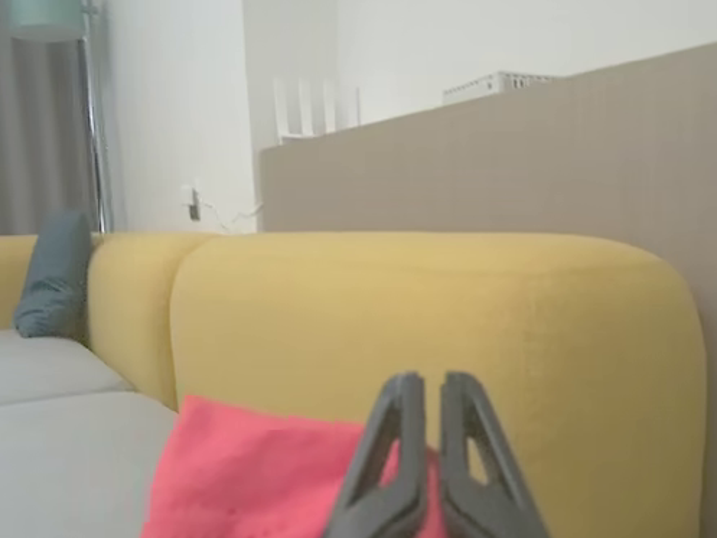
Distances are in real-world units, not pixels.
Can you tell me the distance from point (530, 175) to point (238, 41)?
1187 mm

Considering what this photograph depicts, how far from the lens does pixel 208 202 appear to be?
2301 mm

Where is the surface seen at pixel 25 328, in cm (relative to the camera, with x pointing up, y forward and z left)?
(-19.4, 238.1, 106.9)

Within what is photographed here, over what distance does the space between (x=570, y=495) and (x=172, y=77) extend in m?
2.224

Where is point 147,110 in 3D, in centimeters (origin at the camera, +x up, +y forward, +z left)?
(59.6, 280.7, 77.9)

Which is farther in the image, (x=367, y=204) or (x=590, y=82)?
(x=367, y=204)

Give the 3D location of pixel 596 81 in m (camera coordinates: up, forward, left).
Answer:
(0.251, 0.933, -0.319)

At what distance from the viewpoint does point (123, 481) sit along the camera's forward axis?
3.159 feet

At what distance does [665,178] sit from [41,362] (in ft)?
5.516

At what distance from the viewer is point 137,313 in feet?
6.204

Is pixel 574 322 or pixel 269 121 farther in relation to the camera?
pixel 269 121

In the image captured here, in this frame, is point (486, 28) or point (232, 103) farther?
point (232, 103)

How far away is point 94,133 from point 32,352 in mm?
1781

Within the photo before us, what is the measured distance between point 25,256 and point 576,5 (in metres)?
2.121

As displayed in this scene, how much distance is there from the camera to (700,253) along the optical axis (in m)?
0.803

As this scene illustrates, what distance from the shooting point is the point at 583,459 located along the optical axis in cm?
64.1

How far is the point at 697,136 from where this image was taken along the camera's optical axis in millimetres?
803

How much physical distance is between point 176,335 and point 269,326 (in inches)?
22.02

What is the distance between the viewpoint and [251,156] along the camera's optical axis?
6.510 feet

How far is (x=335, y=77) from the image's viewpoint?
2.063 m

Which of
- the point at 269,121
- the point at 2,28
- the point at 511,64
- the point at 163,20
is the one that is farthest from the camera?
the point at 2,28

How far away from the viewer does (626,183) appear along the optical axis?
89.6 cm

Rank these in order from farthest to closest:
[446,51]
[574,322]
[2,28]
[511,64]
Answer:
[2,28] → [446,51] → [511,64] → [574,322]
